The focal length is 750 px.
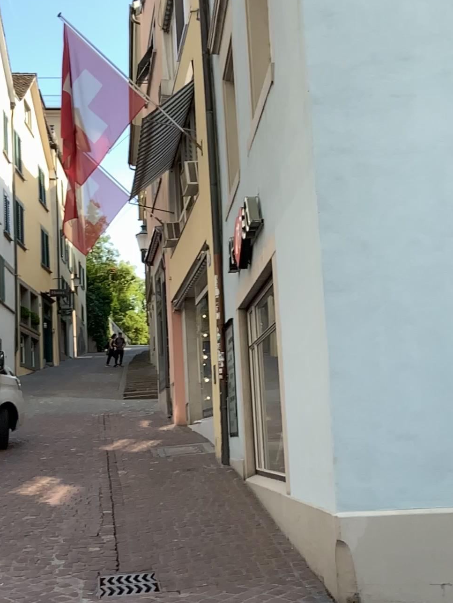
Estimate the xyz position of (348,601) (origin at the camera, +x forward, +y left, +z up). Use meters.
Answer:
(4.07, -0.68, -1.68)

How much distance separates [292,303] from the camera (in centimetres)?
490

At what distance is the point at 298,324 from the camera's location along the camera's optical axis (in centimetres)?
478

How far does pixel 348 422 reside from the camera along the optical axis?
4.17 m

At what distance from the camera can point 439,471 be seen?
4.07 metres

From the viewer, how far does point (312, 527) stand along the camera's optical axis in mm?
4616

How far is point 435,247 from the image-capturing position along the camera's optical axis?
14.1ft

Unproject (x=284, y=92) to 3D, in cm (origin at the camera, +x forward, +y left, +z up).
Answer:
(476, -37, 130)

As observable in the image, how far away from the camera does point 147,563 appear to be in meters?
4.85

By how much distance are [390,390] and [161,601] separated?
174cm

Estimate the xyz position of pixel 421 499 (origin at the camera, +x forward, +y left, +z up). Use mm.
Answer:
(4055, -1085, -1103)

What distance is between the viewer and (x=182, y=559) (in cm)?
489

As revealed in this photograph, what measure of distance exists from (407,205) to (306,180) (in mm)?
621

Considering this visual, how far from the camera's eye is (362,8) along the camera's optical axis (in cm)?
460
